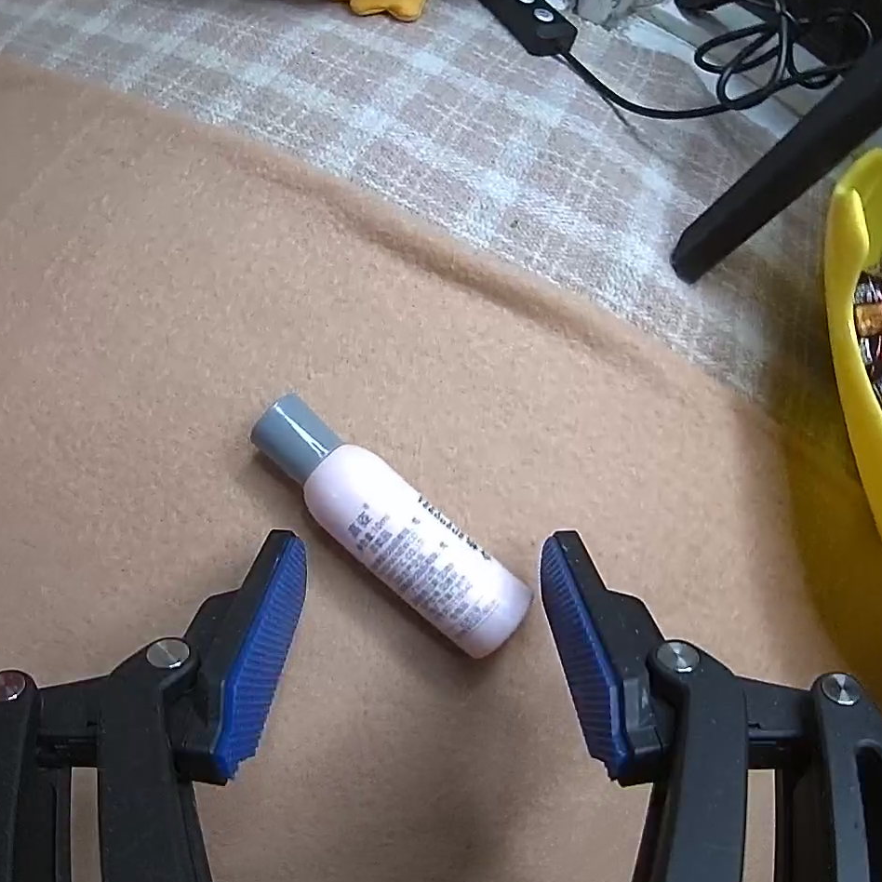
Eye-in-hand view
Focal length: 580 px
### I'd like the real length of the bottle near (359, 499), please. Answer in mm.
74 millimetres

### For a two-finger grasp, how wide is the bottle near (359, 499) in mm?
20 millimetres

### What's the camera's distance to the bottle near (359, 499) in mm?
120 millimetres

